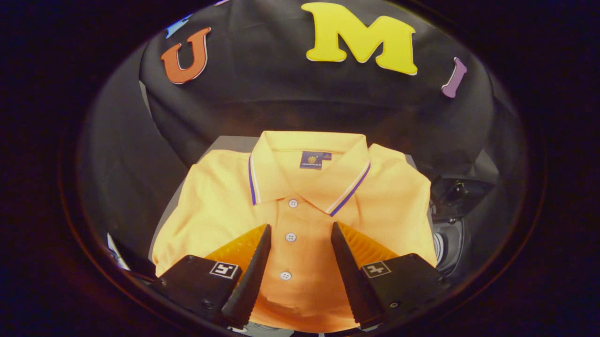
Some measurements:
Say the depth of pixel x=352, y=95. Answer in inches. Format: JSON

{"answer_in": 17.8}

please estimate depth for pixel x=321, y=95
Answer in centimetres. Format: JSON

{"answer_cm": 46.5}

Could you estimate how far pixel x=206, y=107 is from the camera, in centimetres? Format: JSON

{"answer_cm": 49.8}

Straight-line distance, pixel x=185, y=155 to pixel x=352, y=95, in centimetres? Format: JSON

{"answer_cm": 88.4}

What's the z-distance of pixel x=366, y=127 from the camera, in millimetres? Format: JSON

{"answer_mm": 563}

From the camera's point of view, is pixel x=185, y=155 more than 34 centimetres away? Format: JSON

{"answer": true}

